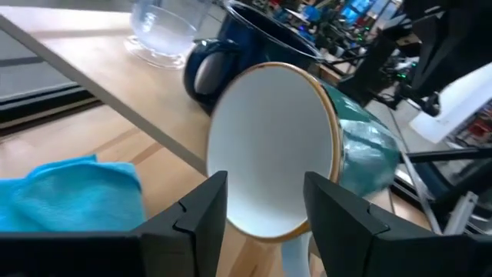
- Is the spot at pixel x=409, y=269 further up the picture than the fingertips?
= no
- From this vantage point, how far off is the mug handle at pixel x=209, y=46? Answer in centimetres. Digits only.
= 18.2
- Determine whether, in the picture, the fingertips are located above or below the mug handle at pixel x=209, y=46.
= below
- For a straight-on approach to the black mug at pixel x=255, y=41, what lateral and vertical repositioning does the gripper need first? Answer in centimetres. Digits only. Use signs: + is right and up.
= (-0.5, 6.2)
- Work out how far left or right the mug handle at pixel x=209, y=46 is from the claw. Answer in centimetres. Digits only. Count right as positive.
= -3.8
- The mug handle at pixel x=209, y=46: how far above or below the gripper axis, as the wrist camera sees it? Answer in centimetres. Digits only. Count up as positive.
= 5.8
